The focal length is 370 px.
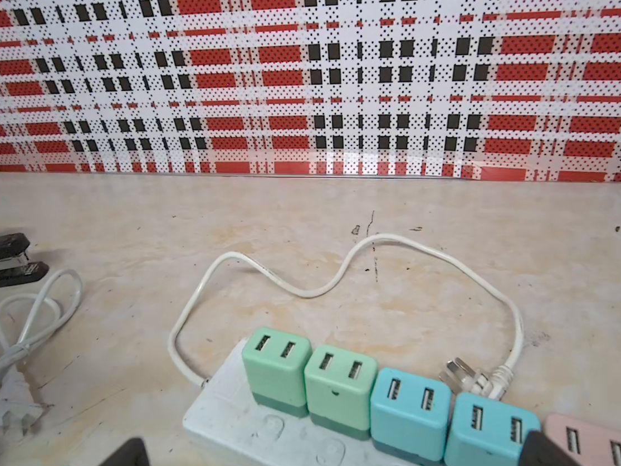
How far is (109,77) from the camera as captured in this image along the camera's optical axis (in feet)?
2.211

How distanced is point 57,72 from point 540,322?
0.813 m

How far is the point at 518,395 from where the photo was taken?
0.887 ft

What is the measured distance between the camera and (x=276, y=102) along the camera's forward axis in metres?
0.642

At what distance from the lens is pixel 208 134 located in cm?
69.7

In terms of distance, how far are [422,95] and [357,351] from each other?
0.421 m

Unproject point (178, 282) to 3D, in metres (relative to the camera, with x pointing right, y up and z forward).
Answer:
(-0.144, -0.052, 0.421)

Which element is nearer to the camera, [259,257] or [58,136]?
[259,257]

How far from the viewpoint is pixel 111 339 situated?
35.8cm

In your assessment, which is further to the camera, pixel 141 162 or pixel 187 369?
pixel 141 162

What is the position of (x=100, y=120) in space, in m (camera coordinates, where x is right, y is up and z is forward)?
(-0.386, 0.194, 0.720)

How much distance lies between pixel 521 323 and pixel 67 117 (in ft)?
2.639

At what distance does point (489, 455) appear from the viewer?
0.172m

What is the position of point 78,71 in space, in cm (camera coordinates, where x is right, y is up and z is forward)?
(-39.8, 25.9, 67.7)

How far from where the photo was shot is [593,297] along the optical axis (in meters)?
0.342

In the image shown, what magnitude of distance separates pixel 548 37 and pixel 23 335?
70.0 cm

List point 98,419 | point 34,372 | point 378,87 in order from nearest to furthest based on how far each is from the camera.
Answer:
point 98,419 → point 34,372 → point 378,87

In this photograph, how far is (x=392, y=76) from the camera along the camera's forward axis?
0.581m

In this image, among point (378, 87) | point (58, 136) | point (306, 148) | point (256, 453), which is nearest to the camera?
point (256, 453)

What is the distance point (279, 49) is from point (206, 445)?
53.0 cm

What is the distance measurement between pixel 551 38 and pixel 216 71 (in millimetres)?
499

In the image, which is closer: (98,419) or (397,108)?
(98,419)

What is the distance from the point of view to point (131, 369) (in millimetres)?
327
